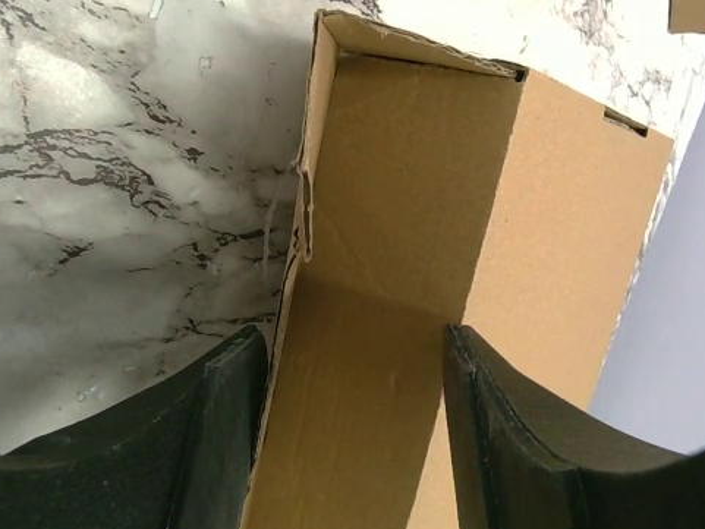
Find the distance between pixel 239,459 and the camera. 12 cm
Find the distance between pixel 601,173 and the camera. 20 cm
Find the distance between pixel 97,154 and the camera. 13 cm
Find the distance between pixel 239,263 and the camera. 17 cm
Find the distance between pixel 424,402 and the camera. 15 cm
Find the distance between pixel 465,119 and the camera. 14 cm
